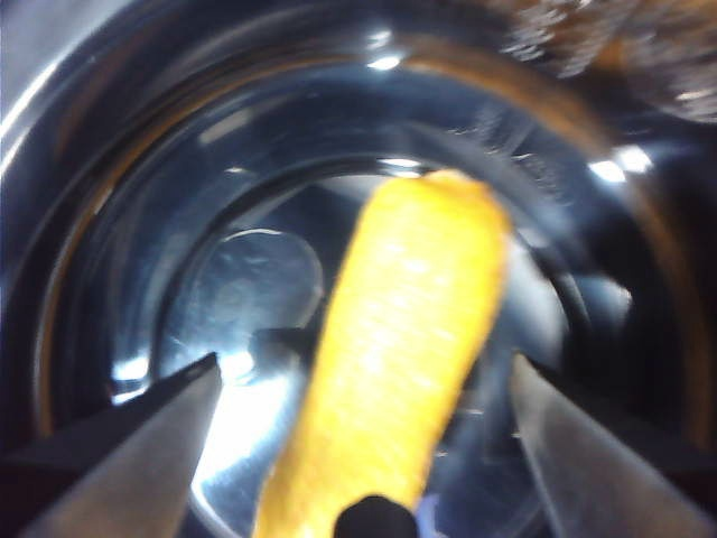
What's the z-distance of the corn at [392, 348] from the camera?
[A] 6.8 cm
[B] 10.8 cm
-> B
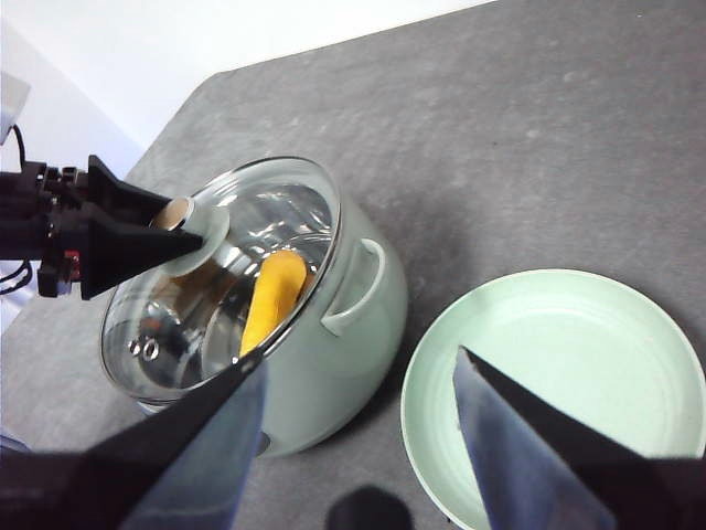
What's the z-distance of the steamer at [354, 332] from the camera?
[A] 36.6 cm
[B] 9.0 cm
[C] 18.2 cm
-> A
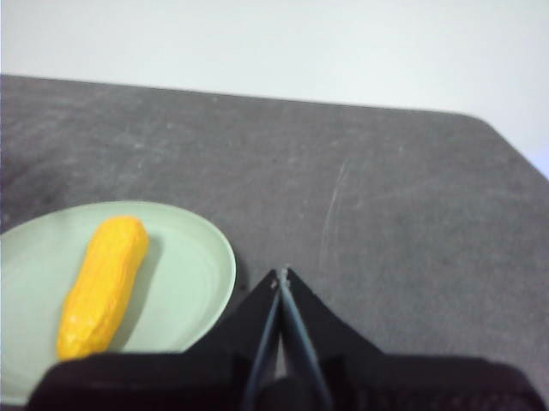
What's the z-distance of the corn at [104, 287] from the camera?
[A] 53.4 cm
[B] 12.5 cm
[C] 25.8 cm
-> C
